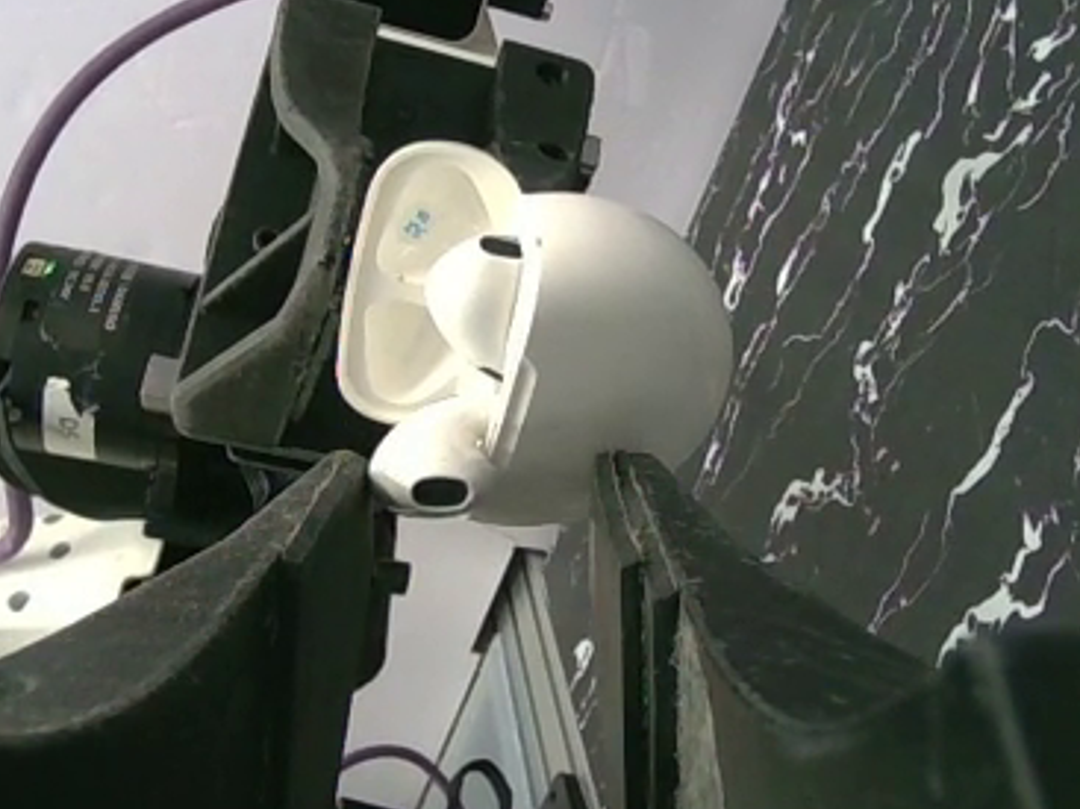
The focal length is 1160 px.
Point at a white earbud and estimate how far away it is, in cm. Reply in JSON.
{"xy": [434, 469], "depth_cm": 14.6}
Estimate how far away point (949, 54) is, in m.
0.486
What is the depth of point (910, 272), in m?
0.468
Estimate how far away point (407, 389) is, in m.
0.162
